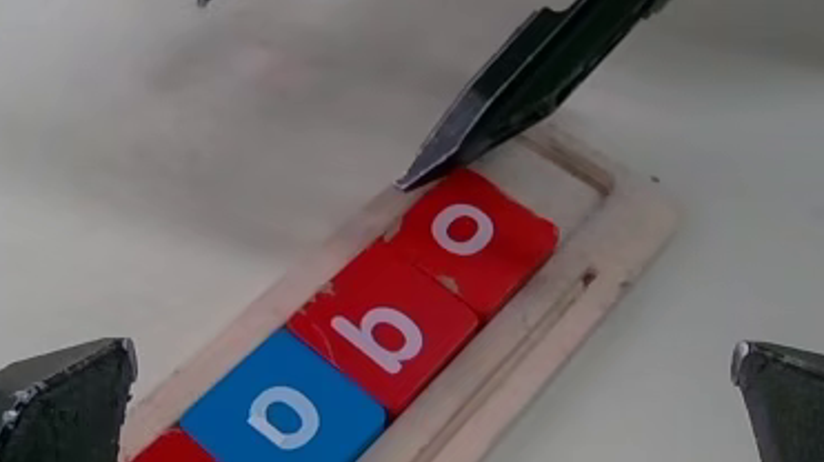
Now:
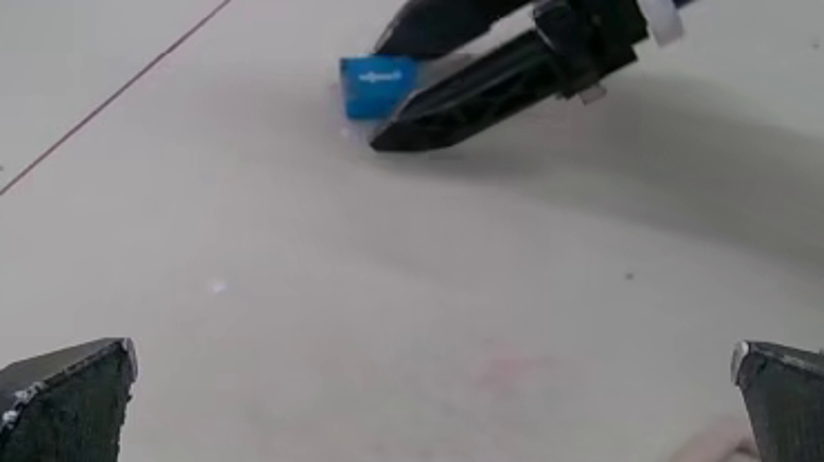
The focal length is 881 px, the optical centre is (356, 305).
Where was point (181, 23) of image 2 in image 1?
out of view
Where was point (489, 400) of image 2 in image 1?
[259, 98]
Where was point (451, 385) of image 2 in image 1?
[219, 85]
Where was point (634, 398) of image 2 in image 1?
[406, 90]
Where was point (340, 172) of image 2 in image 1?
out of view
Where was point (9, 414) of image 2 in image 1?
on the gripper
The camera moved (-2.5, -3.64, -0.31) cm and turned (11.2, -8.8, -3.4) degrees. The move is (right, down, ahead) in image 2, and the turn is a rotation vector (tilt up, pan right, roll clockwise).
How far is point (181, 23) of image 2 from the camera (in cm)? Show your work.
In image 1: out of view, so can't triangulate
Depth by eye ≈ 39.7 cm
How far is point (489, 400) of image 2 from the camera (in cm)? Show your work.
In image 1: (259, 98)
Lens distortion: small
Without the rotation = (259, 98) rotated by (-11.2, 8.8, 3.4) degrees = (403, 273)
Parallax in y = 273 − 400 = -127 px
Pixels from centre = 273 − 305 = -32 px
Depth = (focal length × move down − pixels from centre × move ahead) / parallax = (881 × (-3.64) − (-32) × (-0.31)) / (-127) = (-3206.84 − 9.92) / (-127) = -3216.76 / (-127) = 25.3 cm
